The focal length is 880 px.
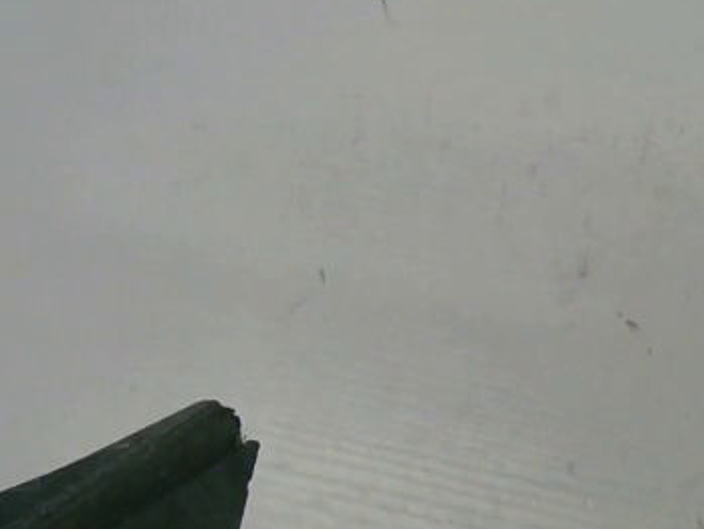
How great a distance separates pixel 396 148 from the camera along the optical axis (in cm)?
34.0

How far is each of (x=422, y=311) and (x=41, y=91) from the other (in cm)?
16.2

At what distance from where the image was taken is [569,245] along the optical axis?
324 millimetres

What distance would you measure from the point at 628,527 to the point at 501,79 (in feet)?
0.588

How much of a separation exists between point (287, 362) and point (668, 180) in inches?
6.38

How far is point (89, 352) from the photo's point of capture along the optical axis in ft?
1.049

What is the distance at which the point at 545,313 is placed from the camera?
0.316 meters

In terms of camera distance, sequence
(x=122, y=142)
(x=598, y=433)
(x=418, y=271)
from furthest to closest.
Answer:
(x=122, y=142) → (x=418, y=271) → (x=598, y=433)

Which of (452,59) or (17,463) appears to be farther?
(452,59)

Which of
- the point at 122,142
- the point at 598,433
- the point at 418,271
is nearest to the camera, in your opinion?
the point at 598,433

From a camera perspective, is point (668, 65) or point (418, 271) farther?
point (668, 65)

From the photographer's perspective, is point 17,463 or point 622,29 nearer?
point 17,463

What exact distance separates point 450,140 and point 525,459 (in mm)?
125

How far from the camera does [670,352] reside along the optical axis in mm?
309

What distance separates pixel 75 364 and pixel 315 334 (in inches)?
3.17

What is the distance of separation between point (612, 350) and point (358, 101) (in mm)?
136

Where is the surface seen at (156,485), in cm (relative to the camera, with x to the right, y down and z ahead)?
(-2.5, 2.9, 12.0)

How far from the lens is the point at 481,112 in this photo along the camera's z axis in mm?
344

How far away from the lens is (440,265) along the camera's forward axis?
324 mm

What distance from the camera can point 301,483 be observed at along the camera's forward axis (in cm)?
30.1

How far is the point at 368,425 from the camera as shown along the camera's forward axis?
0.306m

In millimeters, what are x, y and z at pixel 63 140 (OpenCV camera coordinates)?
(-101, -44, 346)

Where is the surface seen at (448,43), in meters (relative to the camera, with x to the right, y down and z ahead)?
(0.040, -0.088, 0.354)
